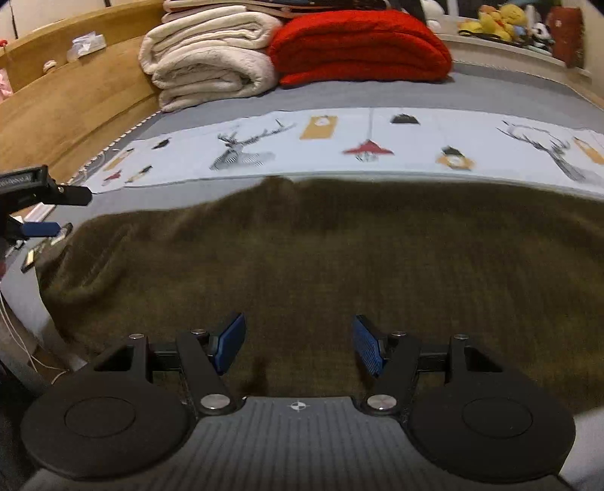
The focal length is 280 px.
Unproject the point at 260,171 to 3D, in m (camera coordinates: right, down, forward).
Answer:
(-0.062, -0.129, 0.430)

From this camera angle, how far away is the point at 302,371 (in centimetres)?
18.6

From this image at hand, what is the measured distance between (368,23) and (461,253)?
76.2 cm

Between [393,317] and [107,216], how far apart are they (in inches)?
14.91

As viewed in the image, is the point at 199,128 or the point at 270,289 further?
the point at 199,128

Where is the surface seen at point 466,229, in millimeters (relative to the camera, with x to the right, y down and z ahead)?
(166, -23, 245)

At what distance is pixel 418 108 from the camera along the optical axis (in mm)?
544

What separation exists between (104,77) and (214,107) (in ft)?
1.654

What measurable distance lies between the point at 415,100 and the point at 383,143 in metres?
0.292

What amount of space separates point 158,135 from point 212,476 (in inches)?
37.20

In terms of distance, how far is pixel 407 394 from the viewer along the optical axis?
0.198 ft

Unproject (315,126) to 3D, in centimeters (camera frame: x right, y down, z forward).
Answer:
(3.1, -25.7, 53.2)

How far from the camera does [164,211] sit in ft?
1.145

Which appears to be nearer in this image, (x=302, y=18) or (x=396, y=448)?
(x=396, y=448)

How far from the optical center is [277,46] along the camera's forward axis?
0.728 meters

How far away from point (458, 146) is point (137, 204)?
1.872ft

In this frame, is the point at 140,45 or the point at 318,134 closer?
the point at 318,134

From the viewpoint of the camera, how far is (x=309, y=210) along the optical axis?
29.3 centimetres

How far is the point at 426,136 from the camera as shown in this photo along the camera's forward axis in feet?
1.414

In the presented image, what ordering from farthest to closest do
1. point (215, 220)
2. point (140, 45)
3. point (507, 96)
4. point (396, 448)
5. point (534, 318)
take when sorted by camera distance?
point (140, 45) → point (507, 96) → point (215, 220) → point (534, 318) → point (396, 448)

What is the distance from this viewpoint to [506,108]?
1.674 feet

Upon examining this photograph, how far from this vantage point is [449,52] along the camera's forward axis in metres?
0.624

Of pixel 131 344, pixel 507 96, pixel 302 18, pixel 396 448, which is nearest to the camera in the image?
pixel 396 448
